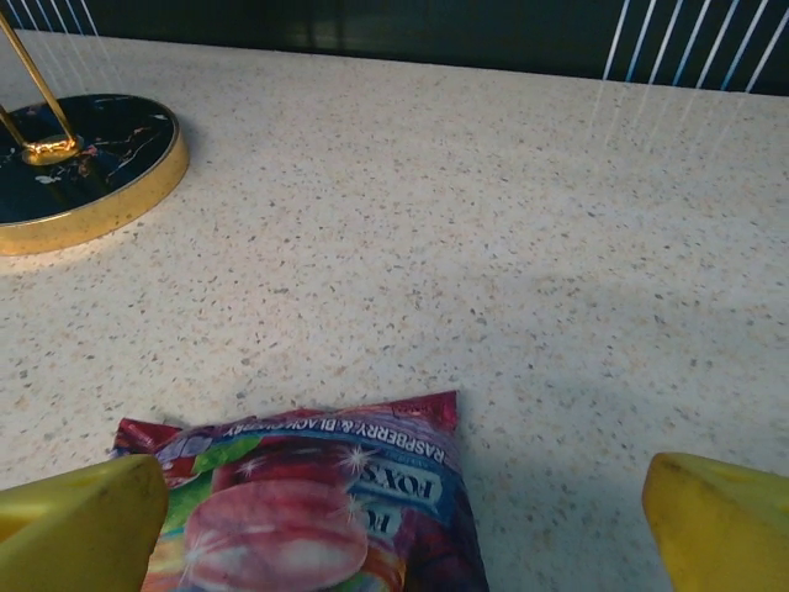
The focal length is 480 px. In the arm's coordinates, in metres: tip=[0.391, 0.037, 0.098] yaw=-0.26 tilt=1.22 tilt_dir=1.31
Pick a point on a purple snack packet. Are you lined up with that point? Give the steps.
Purple snack packet: pixel (307, 506)
Spot straight below the gripper: (404, 564)
Gap right in the image: about -0.029 m
Gap up in the image: about 0.015 m
Image right, in the arm's axes = (cos(yaw), sin(yaw)) = (cos(-0.26), sin(-0.26)) = (0.966, -0.257)
Image up, in the arm's axes = (-sin(yaw), cos(yaw)) = (0.257, 0.966)
Move = gap right * image right + gap up * image up = -0.029 * (0.966, -0.257) + 0.015 * (0.257, 0.966) = (-0.024, 0.022) m
Target = tip + move = (0.391, 0.037) + (-0.024, 0.022) = (0.367, 0.059) m
Distance to move = sqrt((-0.024)^2 + 0.022^2) = 0.033 m
Lined up (within 0.02 m)? 0.033 >= 0.02, so no
